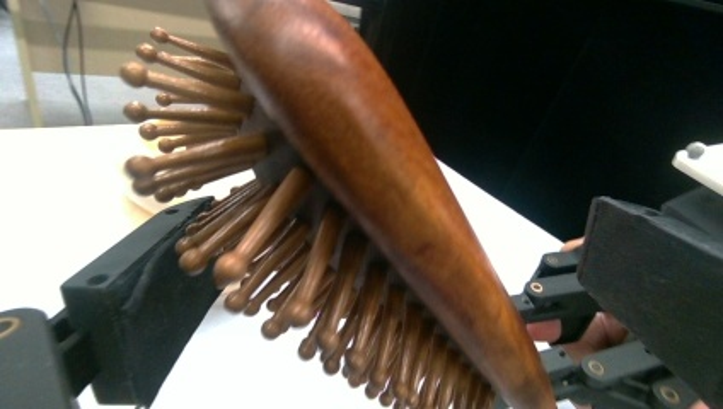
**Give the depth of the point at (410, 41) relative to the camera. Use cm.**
138.2

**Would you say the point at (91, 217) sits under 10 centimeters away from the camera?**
no

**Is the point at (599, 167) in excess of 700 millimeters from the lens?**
yes

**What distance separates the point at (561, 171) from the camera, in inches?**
43.1

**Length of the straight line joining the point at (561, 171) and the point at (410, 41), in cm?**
71.8

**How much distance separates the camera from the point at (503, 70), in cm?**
114.9

